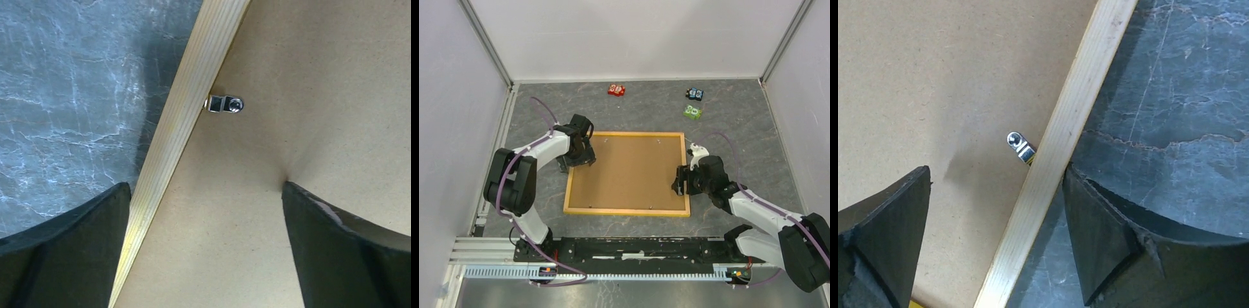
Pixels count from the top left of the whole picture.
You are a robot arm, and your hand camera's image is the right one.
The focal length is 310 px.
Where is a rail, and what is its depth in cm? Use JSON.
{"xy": [1070, 129], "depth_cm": 13.3}
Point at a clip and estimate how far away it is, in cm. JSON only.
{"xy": [1021, 146], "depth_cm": 15.3}
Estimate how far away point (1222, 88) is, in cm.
13.5
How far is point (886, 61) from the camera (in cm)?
17.3
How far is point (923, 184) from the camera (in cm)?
13.3
